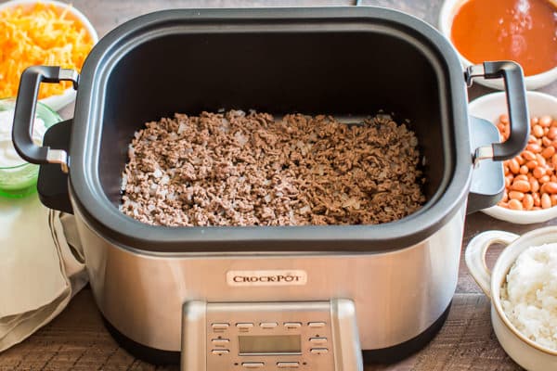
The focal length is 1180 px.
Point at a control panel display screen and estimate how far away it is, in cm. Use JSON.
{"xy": [269, 344], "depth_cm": 110.6}
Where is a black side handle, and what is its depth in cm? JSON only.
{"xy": [30, 114], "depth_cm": 107.0}
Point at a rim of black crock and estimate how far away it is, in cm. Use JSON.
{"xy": [272, 235], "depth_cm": 102.1}
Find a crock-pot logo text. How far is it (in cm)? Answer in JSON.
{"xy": [266, 277], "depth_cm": 105.3}
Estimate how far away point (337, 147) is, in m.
1.229
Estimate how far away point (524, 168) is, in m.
1.273
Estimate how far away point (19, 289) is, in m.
1.179
